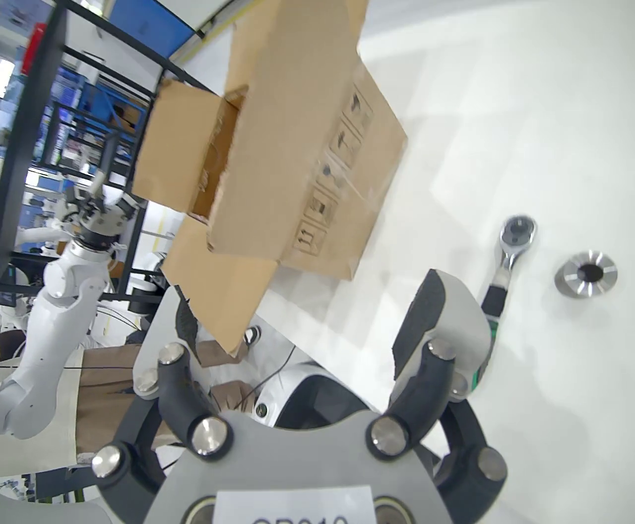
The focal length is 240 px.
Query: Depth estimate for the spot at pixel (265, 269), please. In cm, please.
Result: 27
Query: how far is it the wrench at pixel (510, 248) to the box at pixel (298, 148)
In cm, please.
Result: 25
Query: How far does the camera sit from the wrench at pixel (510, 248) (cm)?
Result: 25
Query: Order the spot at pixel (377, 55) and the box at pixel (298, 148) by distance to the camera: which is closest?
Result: box at pixel (298, 148)
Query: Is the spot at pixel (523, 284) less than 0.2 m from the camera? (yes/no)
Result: No.
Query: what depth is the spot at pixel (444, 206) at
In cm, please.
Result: 31
